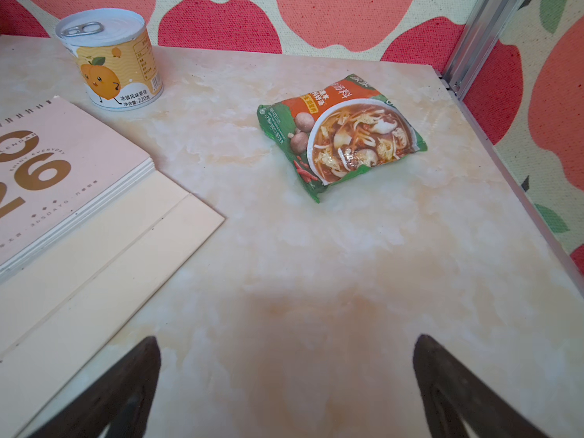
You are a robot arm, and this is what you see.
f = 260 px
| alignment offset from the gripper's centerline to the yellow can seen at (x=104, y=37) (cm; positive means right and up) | -16.4, 10.7 |
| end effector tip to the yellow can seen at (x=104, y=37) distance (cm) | 28.7 |
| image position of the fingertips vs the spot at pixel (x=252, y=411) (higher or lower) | higher |
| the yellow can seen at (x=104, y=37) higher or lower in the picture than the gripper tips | higher |
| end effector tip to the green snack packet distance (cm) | 16.4 |
